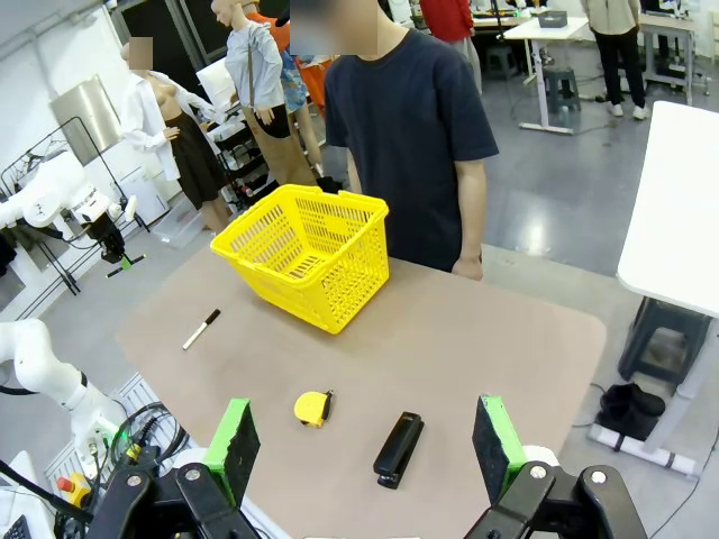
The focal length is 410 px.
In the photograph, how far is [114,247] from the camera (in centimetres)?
89.3

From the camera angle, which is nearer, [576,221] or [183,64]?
[576,221]

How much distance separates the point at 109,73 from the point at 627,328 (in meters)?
4.654

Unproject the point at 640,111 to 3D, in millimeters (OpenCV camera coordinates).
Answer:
(2302, -1366, 2504)

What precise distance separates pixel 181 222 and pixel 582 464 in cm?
356.4

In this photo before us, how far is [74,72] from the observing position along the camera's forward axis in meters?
3.005

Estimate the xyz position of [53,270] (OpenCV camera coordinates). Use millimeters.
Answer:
(-3164, -129, 3518)

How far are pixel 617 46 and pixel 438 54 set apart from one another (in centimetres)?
273.8

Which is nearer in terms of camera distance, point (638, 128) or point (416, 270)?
point (416, 270)

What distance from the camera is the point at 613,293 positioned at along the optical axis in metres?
1.582

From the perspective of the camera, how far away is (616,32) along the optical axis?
6.961 feet

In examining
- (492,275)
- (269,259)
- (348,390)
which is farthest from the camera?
(492,275)

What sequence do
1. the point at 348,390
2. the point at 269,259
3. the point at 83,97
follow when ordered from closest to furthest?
the point at 348,390 → the point at 269,259 → the point at 83,97

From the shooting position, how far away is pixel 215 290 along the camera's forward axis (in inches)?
48.83

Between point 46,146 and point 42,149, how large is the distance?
0.188ft

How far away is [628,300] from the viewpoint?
1.519 metres

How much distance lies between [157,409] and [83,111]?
3.637 meters

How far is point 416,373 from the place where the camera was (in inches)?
28.66

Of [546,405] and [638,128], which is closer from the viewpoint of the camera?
[546,405]

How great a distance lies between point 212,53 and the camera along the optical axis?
3.433 m

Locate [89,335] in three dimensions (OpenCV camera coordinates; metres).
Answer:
(-2.157, 0.433, 2.856)

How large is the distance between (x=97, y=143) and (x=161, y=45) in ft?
3.844

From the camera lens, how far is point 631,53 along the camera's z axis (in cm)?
220.6
